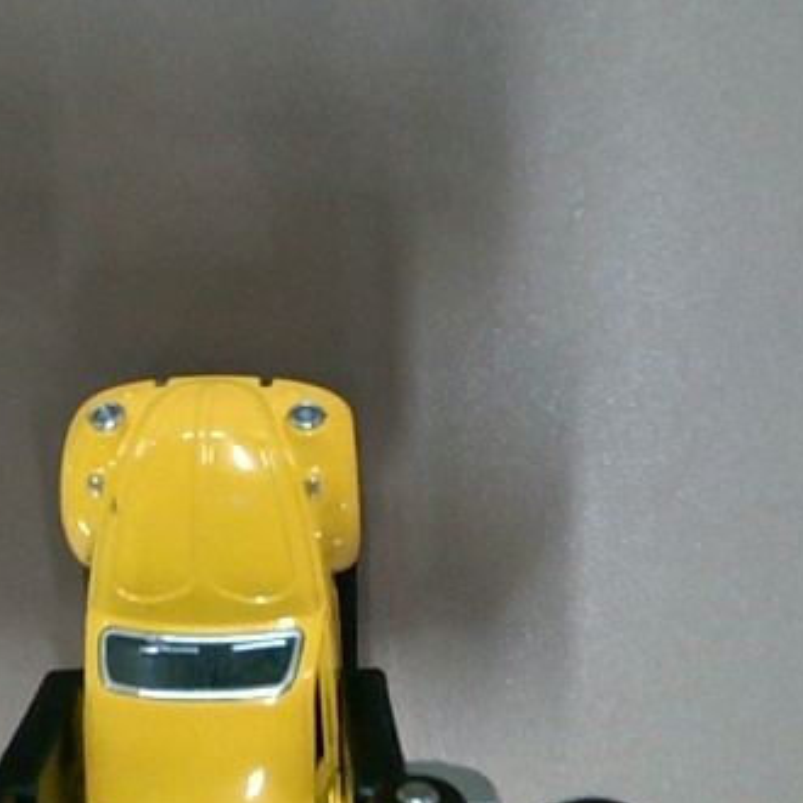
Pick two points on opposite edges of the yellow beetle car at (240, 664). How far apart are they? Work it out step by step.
True size: about 3.6 cm
Opposite edges: (86, 664), (339, 664)
Size in pixels = 339 - 86 = 253 px
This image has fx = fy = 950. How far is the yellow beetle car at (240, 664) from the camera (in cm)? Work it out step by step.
Distance from the camera = focal length * true size / size in pixels = 950 * 3.6 / 253 = 13.5 cm
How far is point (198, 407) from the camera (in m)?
0.138
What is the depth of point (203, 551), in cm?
13.2
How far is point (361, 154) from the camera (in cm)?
15.3
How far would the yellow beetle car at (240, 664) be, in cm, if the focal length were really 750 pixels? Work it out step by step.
Distance from the camera = focal length * true size / size in pixels = 750 * 3.6 / 253 = 10.7 cm
